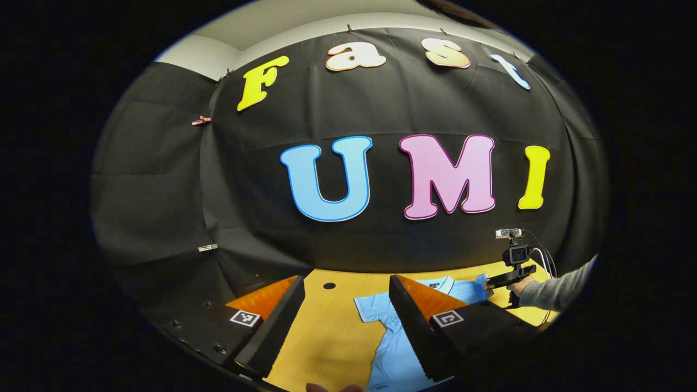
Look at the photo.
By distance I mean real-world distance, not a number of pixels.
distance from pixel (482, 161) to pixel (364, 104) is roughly 479mm
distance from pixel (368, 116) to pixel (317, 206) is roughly 403mm
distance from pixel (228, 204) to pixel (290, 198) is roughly 361mm
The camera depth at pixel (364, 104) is 525mm.
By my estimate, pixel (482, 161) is 463mm from the camera.
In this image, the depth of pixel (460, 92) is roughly 432mm.
